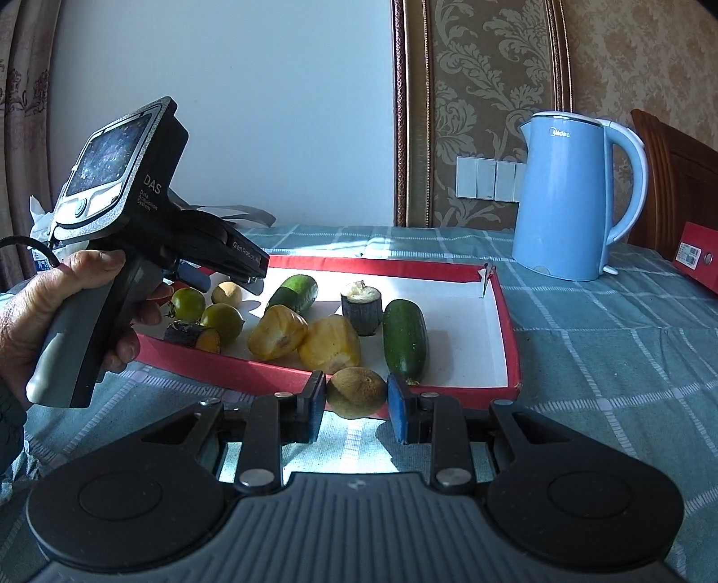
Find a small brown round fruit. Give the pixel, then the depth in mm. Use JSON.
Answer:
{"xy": [356, 393], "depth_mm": 137}

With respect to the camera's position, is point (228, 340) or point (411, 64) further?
point (411, 64)

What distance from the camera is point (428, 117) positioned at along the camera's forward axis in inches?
23.79

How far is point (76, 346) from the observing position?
0.438ft

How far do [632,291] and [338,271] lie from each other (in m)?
0.412

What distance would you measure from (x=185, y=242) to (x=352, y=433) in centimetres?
15.4

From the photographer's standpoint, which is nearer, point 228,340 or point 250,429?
point 250,429

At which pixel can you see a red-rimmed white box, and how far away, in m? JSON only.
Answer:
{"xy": [505, 332], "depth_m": 0.227}

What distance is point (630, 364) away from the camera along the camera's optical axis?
21.9cm

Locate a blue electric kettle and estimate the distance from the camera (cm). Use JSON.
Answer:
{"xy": [566, 197], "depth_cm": 37.2}

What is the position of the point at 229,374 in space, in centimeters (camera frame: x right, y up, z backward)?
(-8.2, -4.9, -20.4)

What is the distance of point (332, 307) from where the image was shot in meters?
0.324

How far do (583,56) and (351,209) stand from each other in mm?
741

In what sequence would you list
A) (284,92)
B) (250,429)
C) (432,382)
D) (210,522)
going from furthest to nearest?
(284,92), (432,382), (250,429), (210,522)

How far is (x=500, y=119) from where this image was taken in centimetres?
59.3

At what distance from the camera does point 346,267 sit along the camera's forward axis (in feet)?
1.189

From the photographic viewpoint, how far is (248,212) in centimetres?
62.9

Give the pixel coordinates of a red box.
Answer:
(698, 256)

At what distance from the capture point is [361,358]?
0.825ft

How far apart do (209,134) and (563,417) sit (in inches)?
35.37

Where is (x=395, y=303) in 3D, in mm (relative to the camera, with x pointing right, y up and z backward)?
(30, -4, -260)
